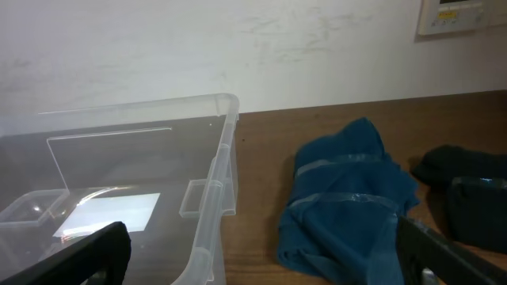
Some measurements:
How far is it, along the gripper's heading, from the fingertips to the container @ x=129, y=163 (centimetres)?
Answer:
26.8 cm
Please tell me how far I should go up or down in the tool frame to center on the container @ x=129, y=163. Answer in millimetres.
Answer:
121 mm down
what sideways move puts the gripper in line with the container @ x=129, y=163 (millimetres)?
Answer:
187 mm to the left
